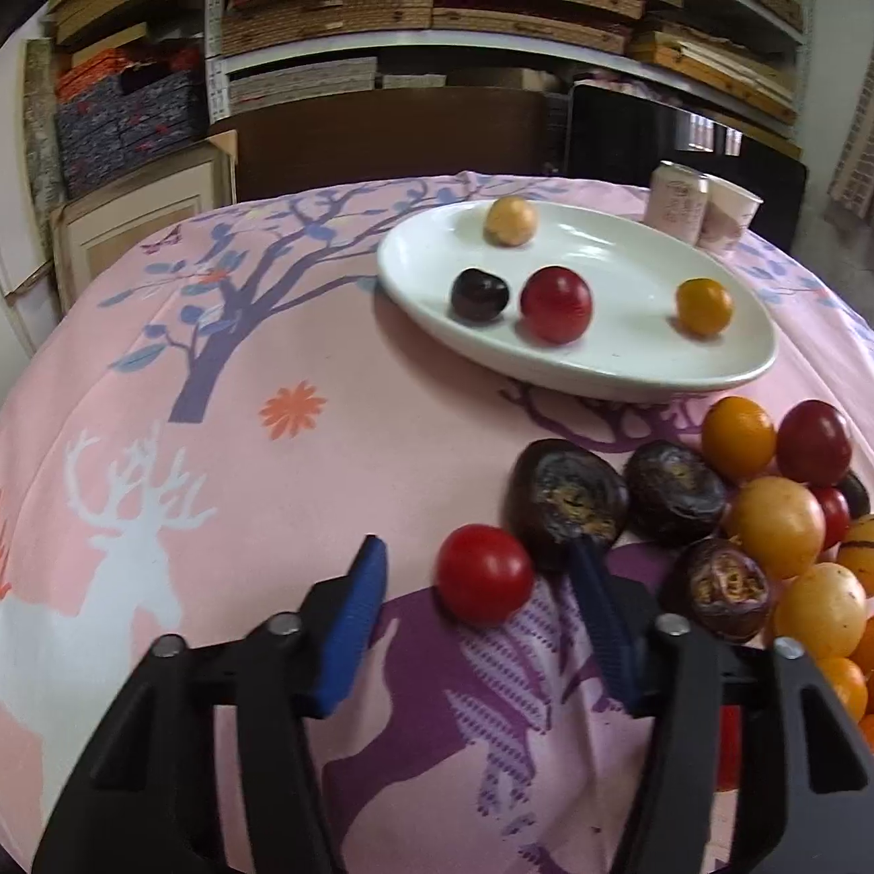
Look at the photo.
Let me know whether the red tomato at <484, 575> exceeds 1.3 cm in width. Yep
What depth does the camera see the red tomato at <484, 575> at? The camera is 111 mm from the red tomato at <484, 575>.
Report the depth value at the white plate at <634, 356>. Approximately 212 mm.
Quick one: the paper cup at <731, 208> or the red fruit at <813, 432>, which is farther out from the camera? Farther: the paper cup
